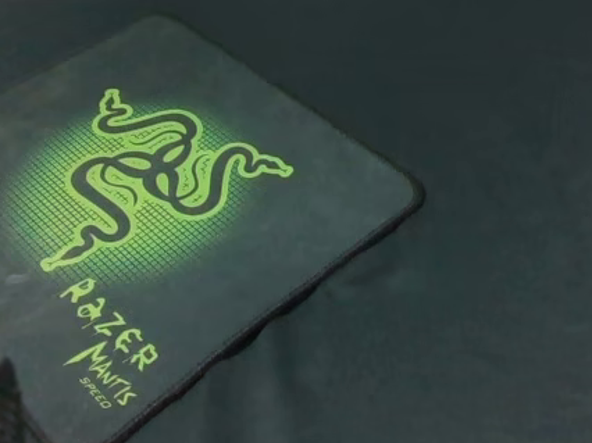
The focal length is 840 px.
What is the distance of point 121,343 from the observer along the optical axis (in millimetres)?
439

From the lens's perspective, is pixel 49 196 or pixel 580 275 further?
pixel 49 196

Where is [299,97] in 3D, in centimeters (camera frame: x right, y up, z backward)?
(0.2, 8.2, -55.8)

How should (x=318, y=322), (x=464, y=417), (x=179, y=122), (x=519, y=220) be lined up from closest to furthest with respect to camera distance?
(x=464, y=417) → (x=318, y=322) → (x=519, y=220) → (x=179, y=122)

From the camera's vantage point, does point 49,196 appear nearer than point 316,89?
Yes

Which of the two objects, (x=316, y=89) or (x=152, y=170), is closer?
(x=152, y=170)

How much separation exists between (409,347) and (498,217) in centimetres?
10.1

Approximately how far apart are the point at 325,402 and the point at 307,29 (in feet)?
0.987

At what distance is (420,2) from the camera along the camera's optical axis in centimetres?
62.0

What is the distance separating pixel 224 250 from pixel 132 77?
176 millimetres

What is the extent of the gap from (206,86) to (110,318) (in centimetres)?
19.0

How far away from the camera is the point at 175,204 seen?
0.499m

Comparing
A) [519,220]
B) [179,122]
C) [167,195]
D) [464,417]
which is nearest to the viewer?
[464,417]

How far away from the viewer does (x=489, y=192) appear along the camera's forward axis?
48.9 cm

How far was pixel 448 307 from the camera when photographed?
17.26 inches

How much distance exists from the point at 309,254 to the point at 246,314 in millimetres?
50

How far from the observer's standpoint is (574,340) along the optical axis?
1.377 feet

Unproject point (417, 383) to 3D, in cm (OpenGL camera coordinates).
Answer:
(5.9, -7.9, -41.1)

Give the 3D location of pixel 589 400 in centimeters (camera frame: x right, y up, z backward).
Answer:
(13.7, -8.4, -39.8)

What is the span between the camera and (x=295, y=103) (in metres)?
0.552

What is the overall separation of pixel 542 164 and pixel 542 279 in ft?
0.284

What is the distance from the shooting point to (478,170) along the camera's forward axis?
501 millimetres

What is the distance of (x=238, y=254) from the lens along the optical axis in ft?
1.544
